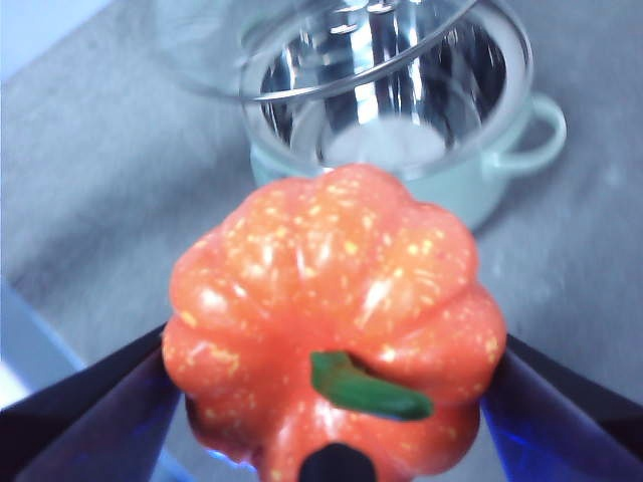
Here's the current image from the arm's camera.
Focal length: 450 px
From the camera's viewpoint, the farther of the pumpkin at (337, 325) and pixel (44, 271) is pixel (44, 271).
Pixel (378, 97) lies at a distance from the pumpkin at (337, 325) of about 44 cm.
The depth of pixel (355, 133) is 49 cm.
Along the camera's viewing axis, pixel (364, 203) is 9 cm out.
